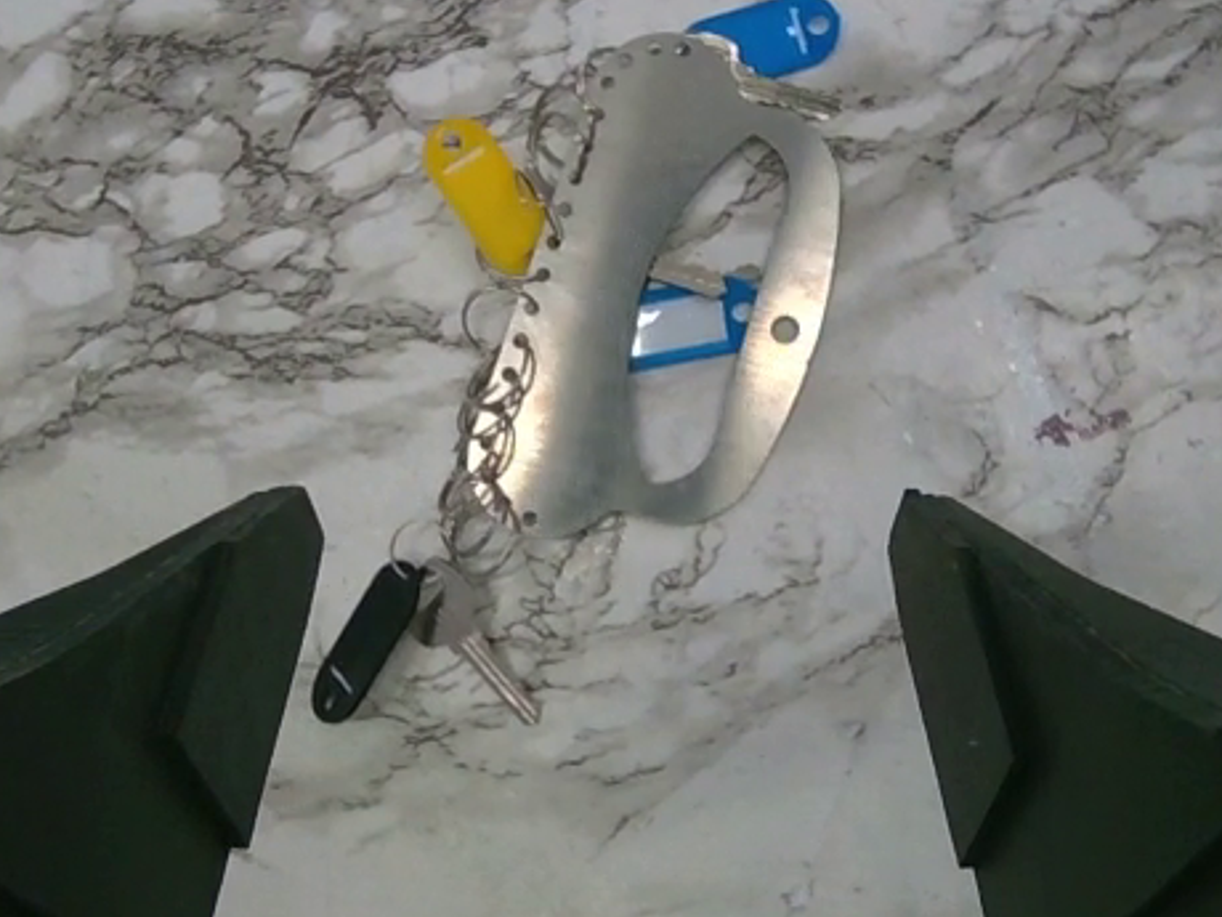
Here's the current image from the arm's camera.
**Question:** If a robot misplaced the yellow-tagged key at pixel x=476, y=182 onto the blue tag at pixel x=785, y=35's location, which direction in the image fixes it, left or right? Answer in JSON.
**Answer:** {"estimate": "left"}

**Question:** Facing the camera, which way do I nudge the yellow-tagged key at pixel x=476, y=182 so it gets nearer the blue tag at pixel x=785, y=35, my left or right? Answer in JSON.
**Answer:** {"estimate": "left"}

